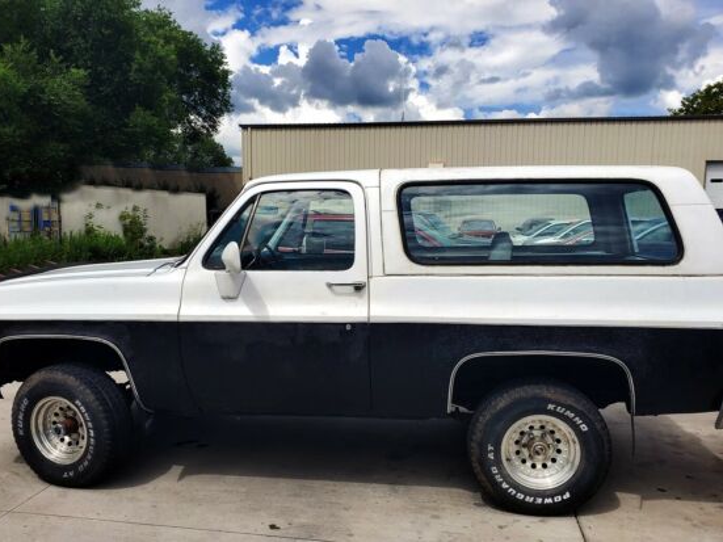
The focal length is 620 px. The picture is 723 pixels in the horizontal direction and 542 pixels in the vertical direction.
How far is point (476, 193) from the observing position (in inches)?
148

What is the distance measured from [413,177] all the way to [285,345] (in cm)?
127

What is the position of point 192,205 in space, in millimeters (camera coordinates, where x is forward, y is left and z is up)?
(21841, 5938, 2302)

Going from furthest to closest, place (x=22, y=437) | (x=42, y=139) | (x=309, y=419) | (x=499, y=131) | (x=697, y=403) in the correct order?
(x=499, y=131) → (x=42, y=139) → (x=309, y=419) → (x=22, y=437) → (x=697, y=403)

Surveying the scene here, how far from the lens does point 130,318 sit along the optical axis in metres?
3.81

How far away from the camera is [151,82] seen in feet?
75.4

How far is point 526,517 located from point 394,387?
1064 mm

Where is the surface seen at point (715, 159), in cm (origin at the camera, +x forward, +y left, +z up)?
(2055, -1177, 371)

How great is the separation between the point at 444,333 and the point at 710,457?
2.51 metres

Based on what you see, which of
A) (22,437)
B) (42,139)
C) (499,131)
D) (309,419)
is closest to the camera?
(22,437)

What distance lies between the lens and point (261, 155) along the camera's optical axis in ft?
72.0

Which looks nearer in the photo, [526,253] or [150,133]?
[526,253]

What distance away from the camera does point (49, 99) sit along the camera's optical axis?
17596 mm

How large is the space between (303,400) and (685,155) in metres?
20.9

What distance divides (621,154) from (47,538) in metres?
21.0

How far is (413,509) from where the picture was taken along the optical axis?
372 cm

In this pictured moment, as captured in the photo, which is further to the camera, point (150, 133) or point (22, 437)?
point (150, 133)

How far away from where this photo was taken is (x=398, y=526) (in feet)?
11.5

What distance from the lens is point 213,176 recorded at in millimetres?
27674

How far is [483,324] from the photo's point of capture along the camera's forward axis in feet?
11.5

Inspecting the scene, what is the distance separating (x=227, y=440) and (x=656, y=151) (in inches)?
788

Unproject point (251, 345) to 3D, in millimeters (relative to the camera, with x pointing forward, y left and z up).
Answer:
(3708, 657, -446)

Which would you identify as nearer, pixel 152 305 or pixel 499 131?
pixel 152 305
